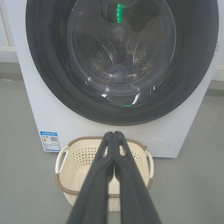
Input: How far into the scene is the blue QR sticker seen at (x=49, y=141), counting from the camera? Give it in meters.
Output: 0.616 m
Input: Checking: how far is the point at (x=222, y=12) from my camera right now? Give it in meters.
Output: 0.353 m
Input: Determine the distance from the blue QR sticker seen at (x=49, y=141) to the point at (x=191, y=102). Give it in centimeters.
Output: 54.4 cm
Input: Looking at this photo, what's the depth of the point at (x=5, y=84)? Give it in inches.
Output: 43.2 in
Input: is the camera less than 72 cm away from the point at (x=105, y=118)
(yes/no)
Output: yes
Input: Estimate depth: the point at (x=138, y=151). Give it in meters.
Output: 0.555 m
